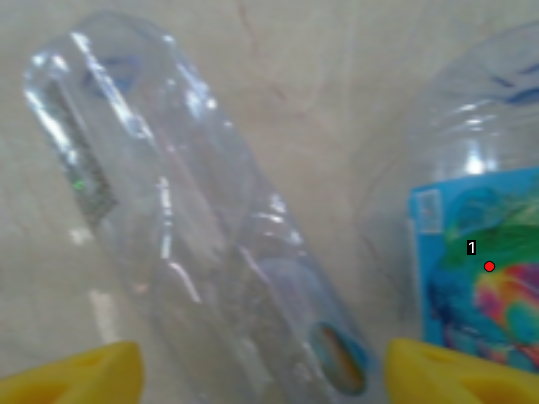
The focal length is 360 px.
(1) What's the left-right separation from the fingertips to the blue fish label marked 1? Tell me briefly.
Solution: It's 51 mm right.
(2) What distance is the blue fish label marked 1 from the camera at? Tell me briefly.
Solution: It's about 80 mm away.
